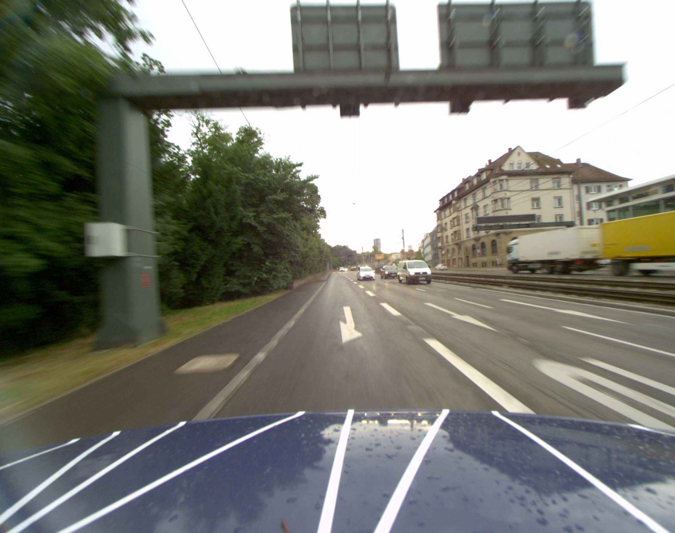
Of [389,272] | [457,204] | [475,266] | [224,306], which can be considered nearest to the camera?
[224,306]

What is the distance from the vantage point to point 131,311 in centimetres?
591

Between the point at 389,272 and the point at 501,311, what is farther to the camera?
the point at 389,272

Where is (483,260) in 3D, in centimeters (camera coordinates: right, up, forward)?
(2879, 114, 5363)

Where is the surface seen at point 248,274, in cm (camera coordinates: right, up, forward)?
(-496, -47, 1601)

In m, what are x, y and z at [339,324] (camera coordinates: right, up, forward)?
(0.09, -1.73, 8.31)

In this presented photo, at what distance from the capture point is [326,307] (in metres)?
11.7

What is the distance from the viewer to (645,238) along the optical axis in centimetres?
1694

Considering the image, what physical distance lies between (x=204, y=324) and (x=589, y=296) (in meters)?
14.9

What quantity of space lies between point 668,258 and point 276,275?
76.9 ft

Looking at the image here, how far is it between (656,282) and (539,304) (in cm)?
1082

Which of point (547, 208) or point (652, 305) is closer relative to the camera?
point (652, 305)

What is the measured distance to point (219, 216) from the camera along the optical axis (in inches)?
499

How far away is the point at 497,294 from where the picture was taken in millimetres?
13999

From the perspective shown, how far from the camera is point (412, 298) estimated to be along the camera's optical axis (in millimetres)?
14082

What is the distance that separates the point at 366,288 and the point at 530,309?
12.9m

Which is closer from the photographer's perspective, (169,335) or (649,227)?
(169,335)

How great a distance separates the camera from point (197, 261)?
12.5 meters

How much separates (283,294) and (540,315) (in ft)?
44.4

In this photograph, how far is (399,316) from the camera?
933 centimetres

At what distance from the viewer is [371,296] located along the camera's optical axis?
52.2 ft

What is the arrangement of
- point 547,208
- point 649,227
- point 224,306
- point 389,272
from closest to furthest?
point 224,306
point 649,227
point 389,272
point 547,208

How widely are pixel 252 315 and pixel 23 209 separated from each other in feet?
19.8
